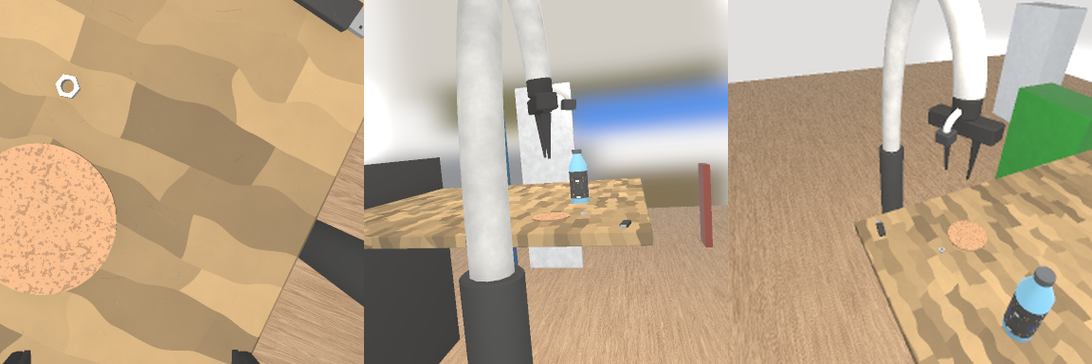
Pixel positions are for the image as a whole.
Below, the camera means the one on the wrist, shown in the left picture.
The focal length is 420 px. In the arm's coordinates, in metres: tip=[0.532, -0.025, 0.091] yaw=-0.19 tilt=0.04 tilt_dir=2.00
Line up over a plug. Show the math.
Plug: pixel (339, 13)
Where the gripper would land: (136, 231)
Gap right in the image ≈ 0.119 m
Gap up in the image ≈ 0.135 m
Image right, in the arm's axes = (cos(yaw), sin(yaw)) = (cos(-0.19), sin(-0.19)) = (0.982, -0.189)
Image up, in the arm's axes = (-sin(yaw), cos(yaw)) = (0.189, 0.982)
Move = gap right * image right + gap up * image up = 0.119 * (0.982, -0.189) + 0.135 * (0.189, 0.982) = (0.142, 0.110) m
New position = tip + move = (0.532, -0.025) + (0.142, 0.110) = (0.674, 0.085) m
Distance to move = sqrt(0.142^2 + 0.110^2) = 0.180 m
Lined up to begin with (within 0.02 m)? 0.180 >= 0.02, so no
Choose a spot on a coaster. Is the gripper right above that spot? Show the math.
Coaster: pixel (40, 219)
Where the gripper would land: (136, 231)
Gap right in the image ≈ -0.062 m
Gap up in the image ≈ 0.008 m
Image right, in the arm's axes = (cos(yaw), sin(yaw)) = (cos(-0.19), sin(-0.19)) = (0.982, -0.189)
Image up, in the arm's axes = (-sin(yaw), cos(yaw)) = (0.189, 0.982)
Move = gap right * image right + gap up * image up = -0.062 * (0.982, -0.189) + 0.008 * (0.189, 0.982) = (-0.059, 0.020) m
New position = tip + move = (0.532, -0.025) + (-0.059, 0.020) = (0.473, -0.005) m
Distance to move = sqrt((-0.059)^2 + 0.020^2) = 0.062 m
Lined up (within 0.02 m)? 0.062 >= 0.02, so no
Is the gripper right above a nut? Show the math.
Nut: pixel (62, 81)
Where the gripper would land: (136, 231)
Gap right in the image ≈ -0.046 m
Gap up in the image ≈ 0.095 m
Image right, in the arm's axes = (cos(yaw), sin(yaw)) = (cos(-0.19), sin(-0.19)) = (0.982, -0.189)
Image up, in the arm's axes = (-sin(yaw), cos(yaw)) = (0.189, 0.982)
Move = gap right * image right + gap up * image up = -0.046 * (0.982, -0.189) + 0.095 * (0.189, 0.982) = (-0.027, 0.102) m
New position = tip + move = (0.532, -0.025) + (-0.027, 0.102) = (0.505, 0.077) m
Distance to move = sqrt((-0.027)^2 + 0.102^2) = 0.106 m
Lined up (within 0.02 m)? 0.106 >= 0.02, so no
